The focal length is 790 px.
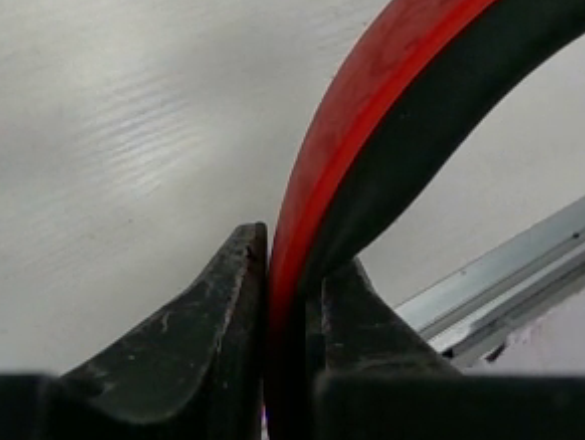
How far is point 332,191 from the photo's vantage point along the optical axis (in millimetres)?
104

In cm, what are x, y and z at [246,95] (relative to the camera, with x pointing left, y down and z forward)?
(1.7, -4.6, 28.8)

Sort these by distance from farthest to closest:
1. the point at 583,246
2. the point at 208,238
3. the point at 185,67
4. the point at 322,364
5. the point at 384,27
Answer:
the point at 583,246 → the point at 208,238 → the point at 185,67 → the point at 384,27 → the point at 322,364

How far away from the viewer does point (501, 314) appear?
1.205 ft

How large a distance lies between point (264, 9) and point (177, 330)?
8.16 inches

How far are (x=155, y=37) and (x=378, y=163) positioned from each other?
18.4cm

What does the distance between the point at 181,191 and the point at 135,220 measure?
19 mm

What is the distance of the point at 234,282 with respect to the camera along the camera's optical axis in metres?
0.11

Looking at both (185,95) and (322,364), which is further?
(185,95)

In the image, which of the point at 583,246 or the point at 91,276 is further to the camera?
the point at 583,246

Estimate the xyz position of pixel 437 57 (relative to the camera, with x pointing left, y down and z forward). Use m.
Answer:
(-0.018, -0.020, 0.097)

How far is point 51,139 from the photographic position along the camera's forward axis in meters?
0.26

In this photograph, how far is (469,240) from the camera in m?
0.35

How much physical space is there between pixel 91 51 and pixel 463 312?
0.652 ft

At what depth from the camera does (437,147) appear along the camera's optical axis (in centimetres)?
10.4

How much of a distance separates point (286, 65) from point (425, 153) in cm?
19.4

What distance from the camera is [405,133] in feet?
0.33

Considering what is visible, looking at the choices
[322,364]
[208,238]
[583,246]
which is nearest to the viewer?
[322,364]

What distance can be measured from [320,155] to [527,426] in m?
0.08

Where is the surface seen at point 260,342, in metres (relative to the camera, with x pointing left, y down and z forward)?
(0.004, 0.016, 0.108)

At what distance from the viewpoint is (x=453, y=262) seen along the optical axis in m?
0.35

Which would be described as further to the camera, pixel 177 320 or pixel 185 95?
pixel 185 95

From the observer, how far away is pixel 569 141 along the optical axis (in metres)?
0.36
